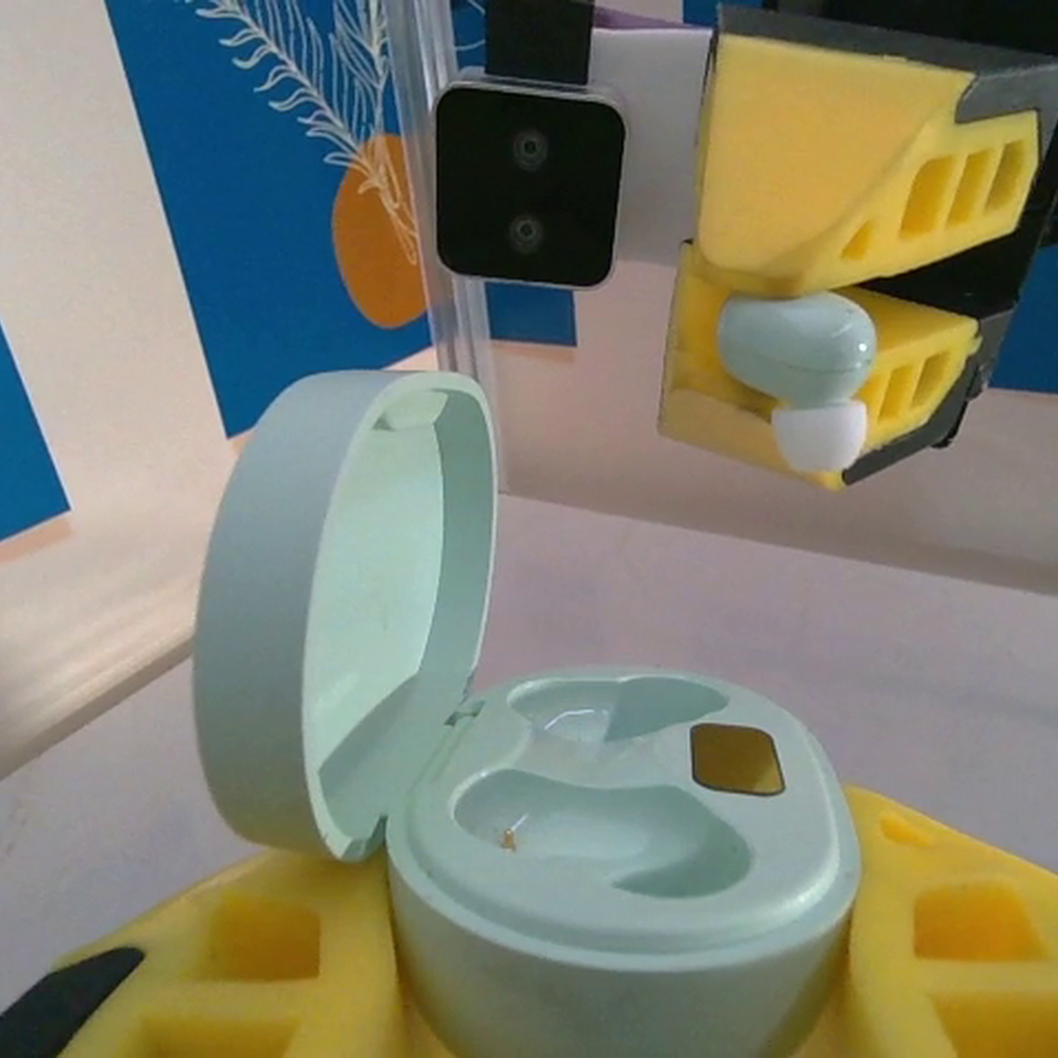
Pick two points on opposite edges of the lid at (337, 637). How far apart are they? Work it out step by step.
Actual size: about 3.7 cm
Edge pixels: (302, 849), (382, 370)
Size in pixels = sqrt((382 - 302)^2 + (849 - 370)^2) = 486 px
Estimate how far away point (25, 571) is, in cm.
52.6
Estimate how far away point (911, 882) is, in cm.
6.9
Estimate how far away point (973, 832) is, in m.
0.44
